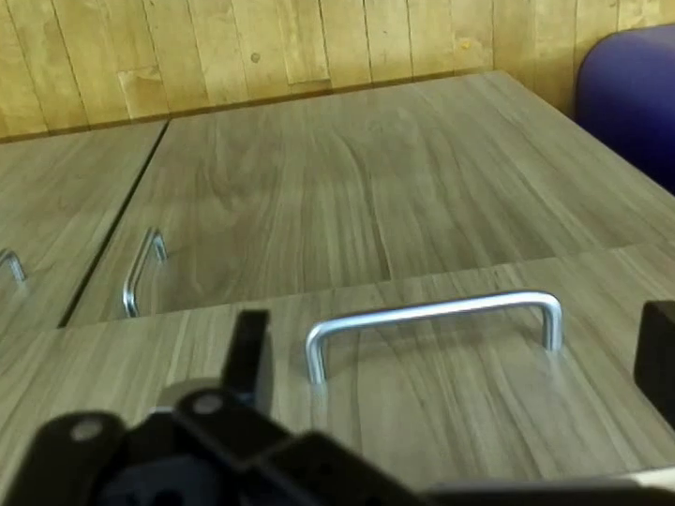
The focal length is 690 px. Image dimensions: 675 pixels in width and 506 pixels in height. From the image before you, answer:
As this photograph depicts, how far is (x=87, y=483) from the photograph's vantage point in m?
0.095

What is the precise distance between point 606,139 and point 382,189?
37.7 cm

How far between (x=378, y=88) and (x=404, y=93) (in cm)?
4.9

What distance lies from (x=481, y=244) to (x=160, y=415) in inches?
15.64

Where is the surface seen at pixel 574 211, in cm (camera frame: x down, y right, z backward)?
(-3.1, 17.6, -51.7)

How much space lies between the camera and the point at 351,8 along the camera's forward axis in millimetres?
891

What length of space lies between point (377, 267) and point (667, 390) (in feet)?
1.105

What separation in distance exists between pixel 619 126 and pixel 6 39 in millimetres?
767

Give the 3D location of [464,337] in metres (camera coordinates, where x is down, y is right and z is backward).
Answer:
(0.039, 0.057, -0.312)

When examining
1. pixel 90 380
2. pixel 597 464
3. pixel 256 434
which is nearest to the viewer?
pixel 256 434

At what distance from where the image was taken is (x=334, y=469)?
0.092 metres

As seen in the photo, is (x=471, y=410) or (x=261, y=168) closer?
(x=471, y=410)

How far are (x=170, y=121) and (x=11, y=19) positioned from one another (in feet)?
0.773

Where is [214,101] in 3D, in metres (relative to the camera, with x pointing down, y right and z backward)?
(-0.205, -0.167, -0.930)

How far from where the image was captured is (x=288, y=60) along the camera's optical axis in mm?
912

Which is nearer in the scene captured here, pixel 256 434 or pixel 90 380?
pixel 256 434

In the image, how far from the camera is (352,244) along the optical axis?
1.693ft

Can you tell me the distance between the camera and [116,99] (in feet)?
3.023

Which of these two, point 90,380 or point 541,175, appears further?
point 541,175

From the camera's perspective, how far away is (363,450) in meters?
0.256

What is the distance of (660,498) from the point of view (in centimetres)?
9.6

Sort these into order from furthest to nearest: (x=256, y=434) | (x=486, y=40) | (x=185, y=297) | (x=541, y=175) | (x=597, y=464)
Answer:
(x=486, y=40) > (x=541, y=175) > (x=185, y=297) > (x=597, y=464) > (x=256, y=434)

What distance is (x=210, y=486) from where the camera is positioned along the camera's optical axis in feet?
0.370
